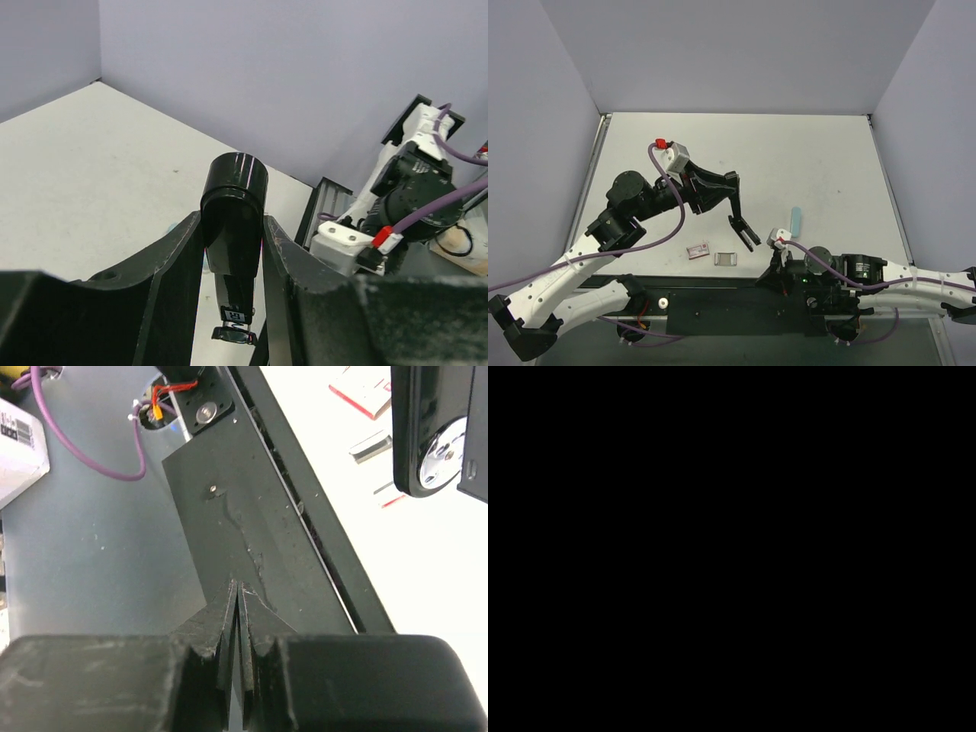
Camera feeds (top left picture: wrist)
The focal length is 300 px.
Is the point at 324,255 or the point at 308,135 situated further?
the point at 308,135

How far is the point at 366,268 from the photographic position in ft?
0.847

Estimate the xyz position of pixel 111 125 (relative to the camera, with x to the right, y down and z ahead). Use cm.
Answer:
(-33.6, -15.6, 76.2)

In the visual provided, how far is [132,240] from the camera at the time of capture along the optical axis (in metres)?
0.555

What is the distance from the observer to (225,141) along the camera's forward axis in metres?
0.889

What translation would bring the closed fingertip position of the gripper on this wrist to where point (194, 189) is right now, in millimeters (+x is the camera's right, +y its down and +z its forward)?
(-104, -8, 538)

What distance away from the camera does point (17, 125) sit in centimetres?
67.0

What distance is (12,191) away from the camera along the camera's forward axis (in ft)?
1.813

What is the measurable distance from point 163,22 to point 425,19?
0.586 m

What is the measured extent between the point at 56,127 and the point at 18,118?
3.27 inches

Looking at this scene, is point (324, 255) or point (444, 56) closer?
point (324, 255)

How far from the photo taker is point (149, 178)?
0.674m

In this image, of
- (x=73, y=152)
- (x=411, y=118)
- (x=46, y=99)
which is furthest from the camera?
(x=46, y=99)

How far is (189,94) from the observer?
83.8 centimetres

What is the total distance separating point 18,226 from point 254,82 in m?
0.583

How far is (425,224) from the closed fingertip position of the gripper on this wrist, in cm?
21.2

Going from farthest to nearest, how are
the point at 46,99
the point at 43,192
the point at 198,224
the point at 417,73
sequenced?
the point at 46,99, the point at 417,73, the point at 43,192, the point at 198,224

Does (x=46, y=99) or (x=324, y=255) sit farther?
(x=46, y=99)

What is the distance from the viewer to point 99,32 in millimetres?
822

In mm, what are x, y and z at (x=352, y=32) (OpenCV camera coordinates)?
(227, -317, 615)

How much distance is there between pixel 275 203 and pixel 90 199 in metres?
0.409

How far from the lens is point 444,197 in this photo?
0.854 feet

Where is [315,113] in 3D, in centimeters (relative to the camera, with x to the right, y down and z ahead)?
(18.1, -18.1, 74.2)

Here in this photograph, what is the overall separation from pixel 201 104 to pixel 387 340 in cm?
86.2

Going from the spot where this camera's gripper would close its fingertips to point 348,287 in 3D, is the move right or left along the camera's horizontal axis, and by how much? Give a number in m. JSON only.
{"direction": "right", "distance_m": 0.016}

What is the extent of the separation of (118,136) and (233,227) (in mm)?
705

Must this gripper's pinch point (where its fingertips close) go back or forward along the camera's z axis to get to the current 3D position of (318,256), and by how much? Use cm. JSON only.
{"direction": "forward", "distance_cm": 12.5}
